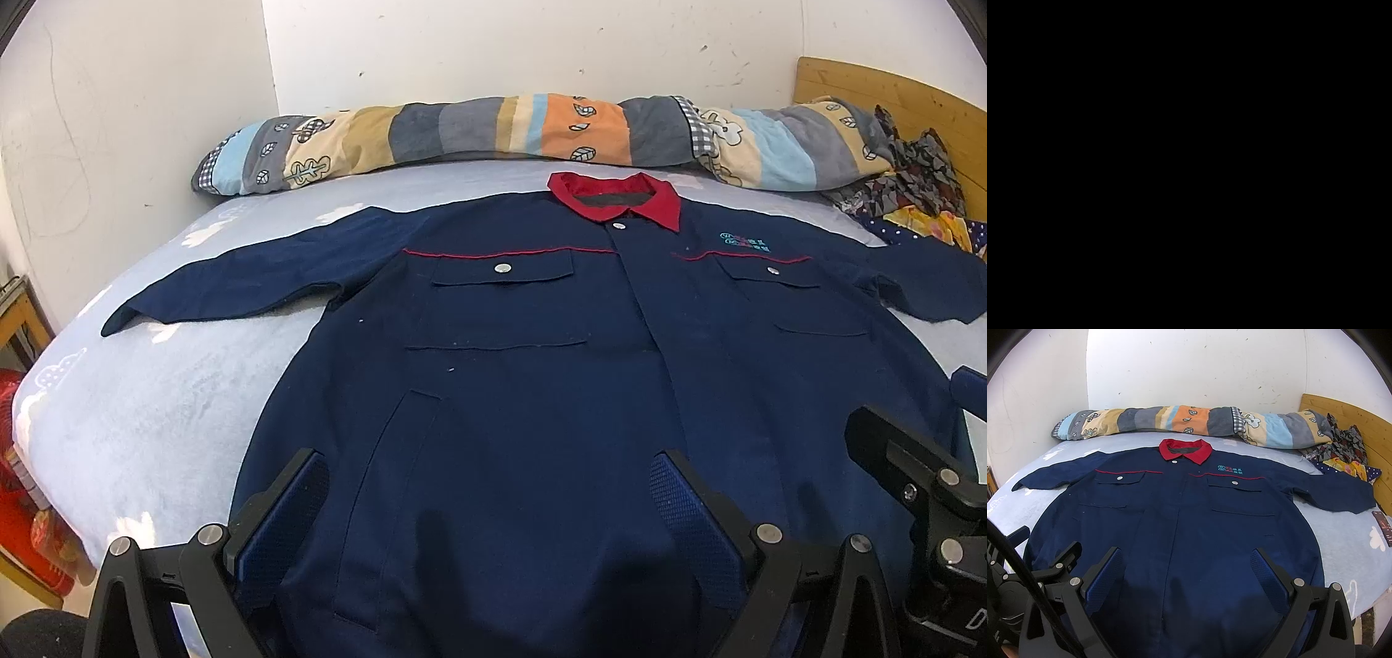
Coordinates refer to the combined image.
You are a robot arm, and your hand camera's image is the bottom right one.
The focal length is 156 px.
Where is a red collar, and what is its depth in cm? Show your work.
Position in the image: (1186, 452)
Endpoints: (1159, 451), (1211, 452)
Size in the image = sqrt((1211 - 1159)^2 + (452 - 451)^2) = 52 px
Physical size ≈ 16.7 cm
Depth = focal length * physical size / size in the image = 156 * 16.7 / 52 = 50.1 cm
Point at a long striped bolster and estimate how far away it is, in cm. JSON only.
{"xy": [1190, 422], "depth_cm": 66.4}
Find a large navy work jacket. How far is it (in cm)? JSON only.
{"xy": [1179, 521], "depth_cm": 25.0}
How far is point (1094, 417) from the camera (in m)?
0.728
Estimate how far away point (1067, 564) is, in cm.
10.3
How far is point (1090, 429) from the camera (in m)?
0.729
